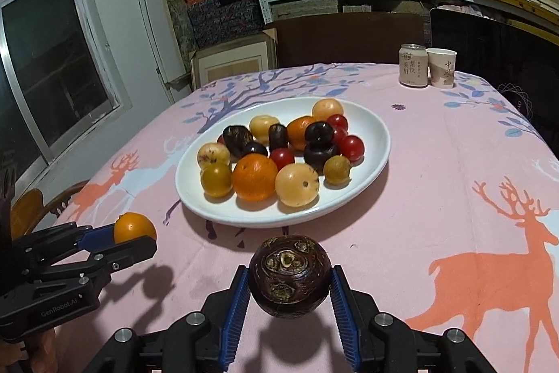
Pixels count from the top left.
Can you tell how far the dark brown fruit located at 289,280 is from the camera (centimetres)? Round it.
about 11 cm

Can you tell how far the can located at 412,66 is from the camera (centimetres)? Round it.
about 41 cm

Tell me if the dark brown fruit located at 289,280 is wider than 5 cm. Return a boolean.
false

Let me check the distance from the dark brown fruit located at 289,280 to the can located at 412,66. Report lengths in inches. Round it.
about 20 in

